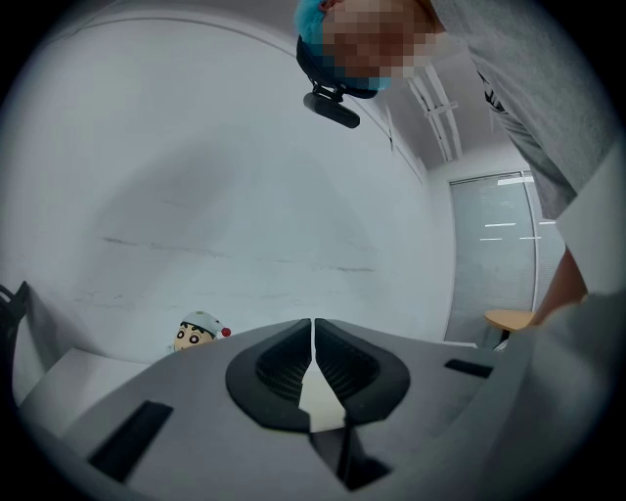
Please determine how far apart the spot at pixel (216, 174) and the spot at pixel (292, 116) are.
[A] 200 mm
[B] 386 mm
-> [B]
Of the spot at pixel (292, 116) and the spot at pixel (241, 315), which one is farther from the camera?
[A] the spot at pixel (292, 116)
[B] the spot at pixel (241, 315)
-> [A]
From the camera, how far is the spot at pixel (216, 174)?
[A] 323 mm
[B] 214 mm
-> [A]
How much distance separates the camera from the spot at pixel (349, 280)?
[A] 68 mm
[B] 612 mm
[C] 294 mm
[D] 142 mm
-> [B]
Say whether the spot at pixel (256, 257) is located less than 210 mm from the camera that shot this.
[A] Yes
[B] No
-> [B]
